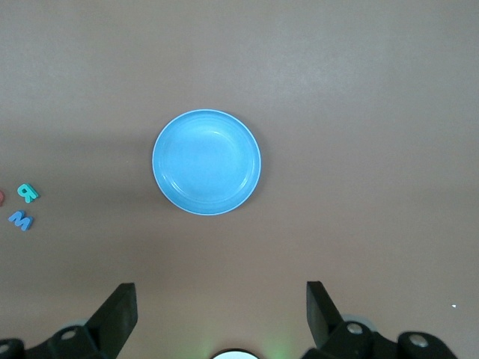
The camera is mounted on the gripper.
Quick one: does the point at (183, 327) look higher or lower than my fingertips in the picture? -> Lower.
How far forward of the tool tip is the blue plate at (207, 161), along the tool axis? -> 388mm.
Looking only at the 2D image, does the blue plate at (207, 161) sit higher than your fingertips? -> Yes.
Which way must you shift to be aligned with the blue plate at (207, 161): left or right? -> Left.
